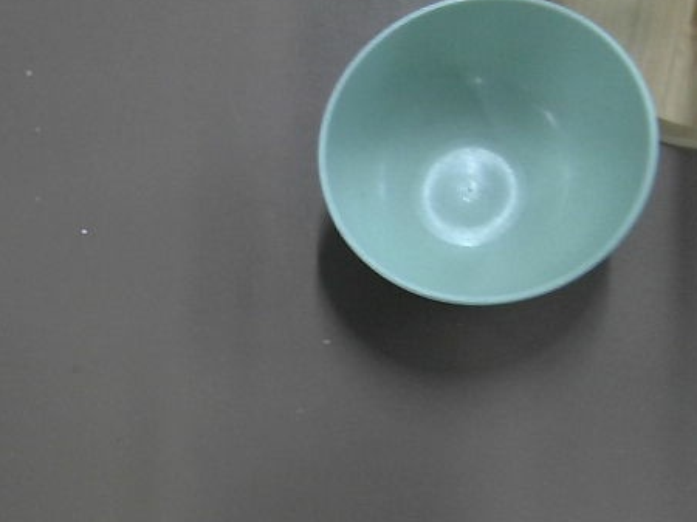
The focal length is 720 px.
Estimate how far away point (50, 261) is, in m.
0.384
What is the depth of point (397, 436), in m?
0.338
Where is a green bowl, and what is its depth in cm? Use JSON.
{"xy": [490, 140], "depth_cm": 34.2}
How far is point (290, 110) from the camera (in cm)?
37.0
